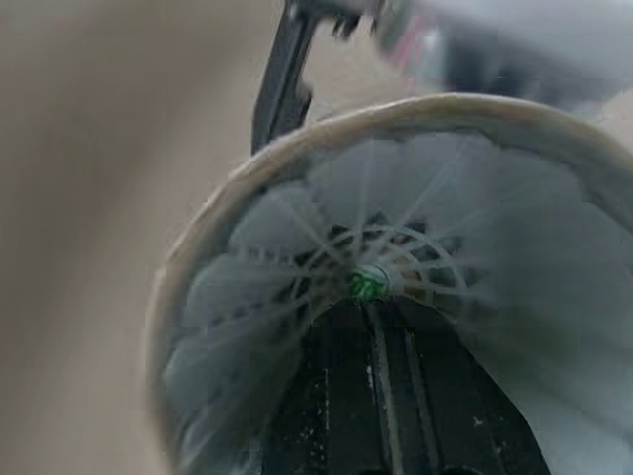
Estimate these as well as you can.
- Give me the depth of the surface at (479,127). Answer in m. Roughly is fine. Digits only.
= 0.07
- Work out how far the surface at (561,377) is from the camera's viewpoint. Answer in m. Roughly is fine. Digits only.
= 0.08
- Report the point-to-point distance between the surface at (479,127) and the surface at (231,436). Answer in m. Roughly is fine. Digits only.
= 0.06
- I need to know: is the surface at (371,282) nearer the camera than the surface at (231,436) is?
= No.
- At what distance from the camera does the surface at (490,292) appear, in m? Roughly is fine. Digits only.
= 0.09
